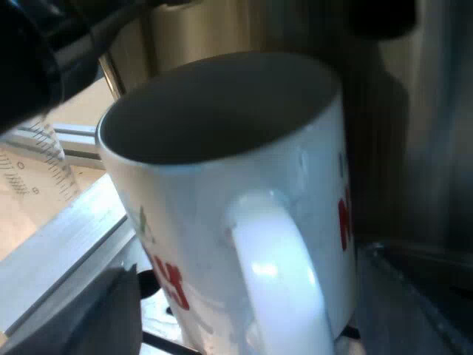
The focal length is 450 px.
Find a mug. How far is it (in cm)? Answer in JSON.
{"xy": [196, 180], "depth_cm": 11.9}
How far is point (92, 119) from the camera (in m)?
0.542
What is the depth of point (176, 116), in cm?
16.8
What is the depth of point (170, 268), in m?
0.147
